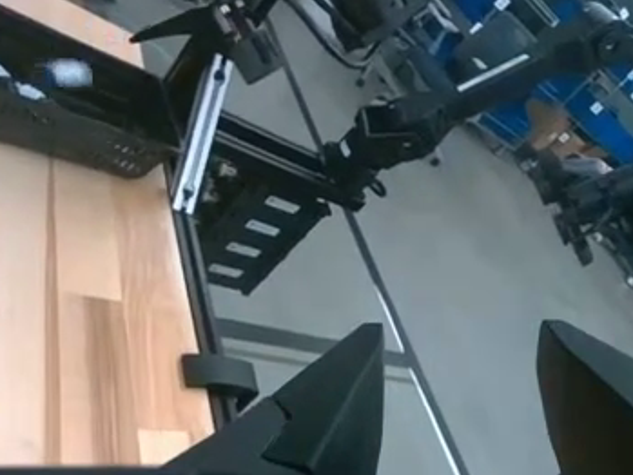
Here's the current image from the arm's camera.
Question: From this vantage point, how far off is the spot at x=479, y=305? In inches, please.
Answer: 117.6 inches

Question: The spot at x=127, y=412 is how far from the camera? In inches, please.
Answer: 15.2 inches

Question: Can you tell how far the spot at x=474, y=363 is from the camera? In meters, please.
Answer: 2.499 meters

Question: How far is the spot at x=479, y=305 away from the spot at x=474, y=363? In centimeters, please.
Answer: 55.2 centimeters

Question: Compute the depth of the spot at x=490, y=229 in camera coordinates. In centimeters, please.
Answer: 402.1 centimeters

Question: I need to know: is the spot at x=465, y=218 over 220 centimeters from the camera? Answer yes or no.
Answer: yes

